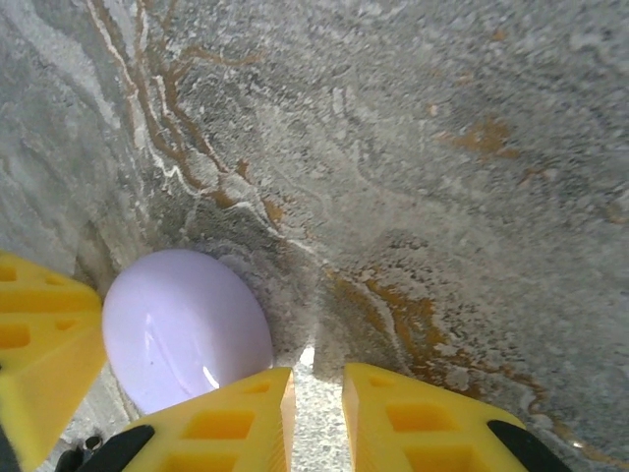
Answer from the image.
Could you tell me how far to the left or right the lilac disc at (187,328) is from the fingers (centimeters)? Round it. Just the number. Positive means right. -3
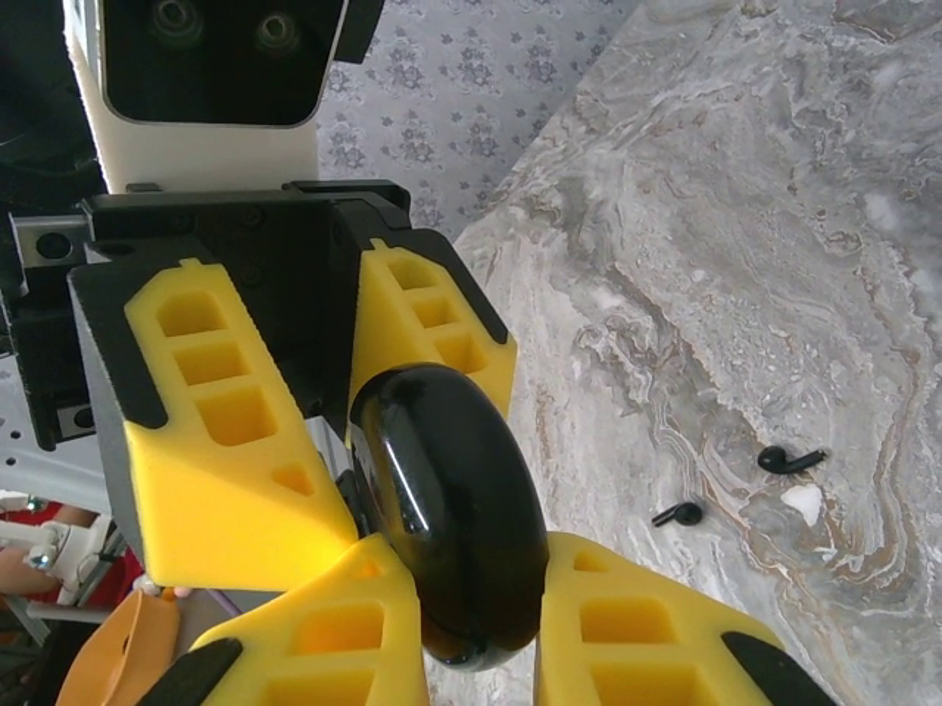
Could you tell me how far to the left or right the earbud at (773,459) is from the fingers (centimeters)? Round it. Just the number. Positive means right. 16
